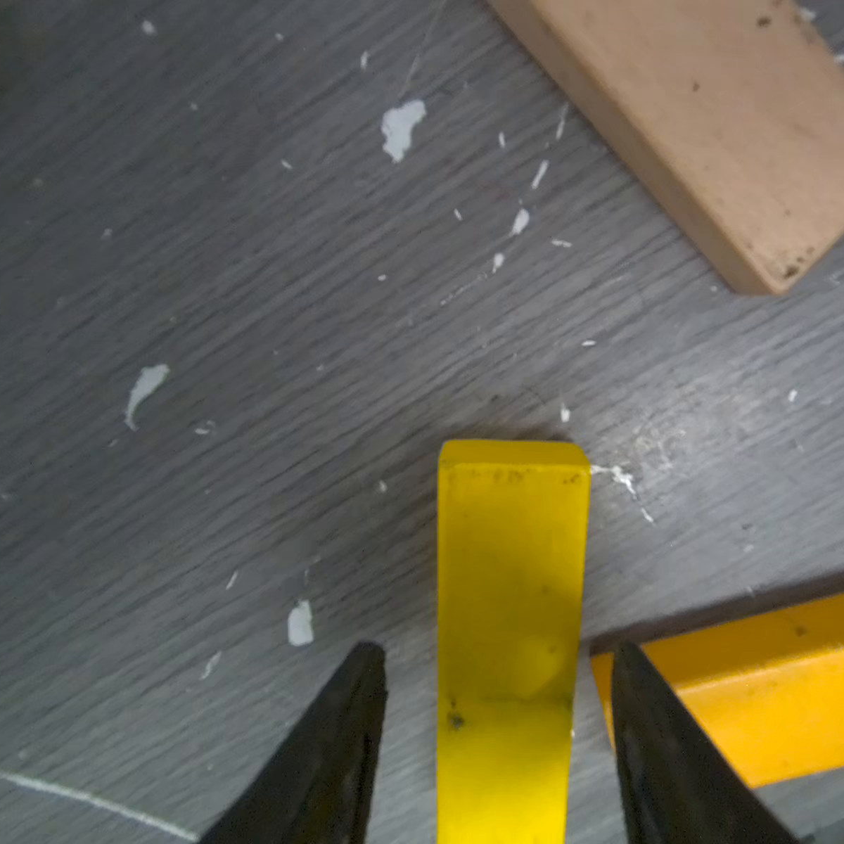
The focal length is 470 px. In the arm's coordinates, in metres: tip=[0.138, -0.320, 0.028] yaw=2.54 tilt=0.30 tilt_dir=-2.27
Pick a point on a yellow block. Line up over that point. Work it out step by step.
Yellow block: at (510, 586)
Going straight down, the gripper lands at: (485, 668)
Offset right in the image ~ 0.005 m
Offset up in the image ~ 0.017 m
Image right, in the arm's axes = (cos(yaw), sin(yaw)) = (cos(2.54), sin(2.54)) = (-0.824, 0.566)
Image up, in the arm's axes = (-sin(yaw), cos(yaw)) = (-0.566, -0.824)
Move = offset right * image right + offset up * image up = 0.005 * (-0.824, 0.566) + 0.017 * (-0.566, -0.824) = (-0.014, -0.011) m
Target = tip + move = (0.138, -0.320) + (-0.014, -0.011) = (0.124, -0.331) m
Distance to move = sqrt((-0.014)**2 + (-0.011)**2) = 0.018 m
Lined up before moving (within 0.02 m)? 0.018 < 0.02, so yes
